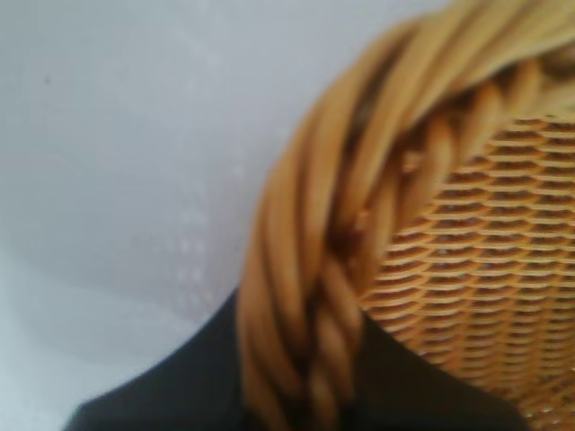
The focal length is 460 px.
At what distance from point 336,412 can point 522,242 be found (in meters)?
0.127

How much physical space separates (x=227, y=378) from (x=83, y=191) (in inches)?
4.29

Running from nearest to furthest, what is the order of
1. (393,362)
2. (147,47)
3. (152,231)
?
(393,362) < (147,47) < (152,231)

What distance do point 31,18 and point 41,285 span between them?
87 millimetres

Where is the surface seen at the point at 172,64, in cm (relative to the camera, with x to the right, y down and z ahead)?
(-3.8, -4.4, 14.7)

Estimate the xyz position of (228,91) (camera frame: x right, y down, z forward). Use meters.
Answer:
(-0.021, -0.037, 0.155)

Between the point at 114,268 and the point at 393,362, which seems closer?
the point at 393,362

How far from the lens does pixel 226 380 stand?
0.220 ft

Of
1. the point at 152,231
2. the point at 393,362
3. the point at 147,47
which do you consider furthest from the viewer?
the point at 152,231

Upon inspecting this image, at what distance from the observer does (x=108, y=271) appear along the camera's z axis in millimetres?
166

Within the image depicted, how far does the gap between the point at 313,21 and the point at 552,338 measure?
15.1 cm

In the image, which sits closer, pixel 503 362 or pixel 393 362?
pixel 393 362

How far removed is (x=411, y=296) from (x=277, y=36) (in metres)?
0.101

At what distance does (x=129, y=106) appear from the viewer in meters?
0.148

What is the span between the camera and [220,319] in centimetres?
9.1

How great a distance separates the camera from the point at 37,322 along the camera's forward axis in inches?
6.53

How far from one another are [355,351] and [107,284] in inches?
4.66

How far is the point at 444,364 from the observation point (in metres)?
0.179

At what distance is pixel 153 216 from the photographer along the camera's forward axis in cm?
16.3

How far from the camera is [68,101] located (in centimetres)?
14.3

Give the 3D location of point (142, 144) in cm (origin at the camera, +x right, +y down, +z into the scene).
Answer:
(-5.0, -2.0, 15.3)

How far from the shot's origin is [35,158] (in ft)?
0.481
